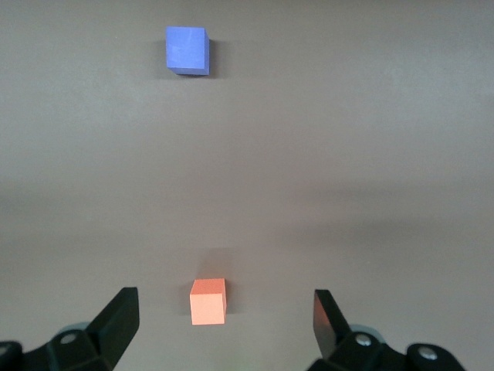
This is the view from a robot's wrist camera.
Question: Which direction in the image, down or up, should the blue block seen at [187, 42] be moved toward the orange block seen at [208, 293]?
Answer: down

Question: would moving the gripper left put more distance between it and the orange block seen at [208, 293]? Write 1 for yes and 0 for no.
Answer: 0

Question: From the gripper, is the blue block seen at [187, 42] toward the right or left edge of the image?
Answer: left

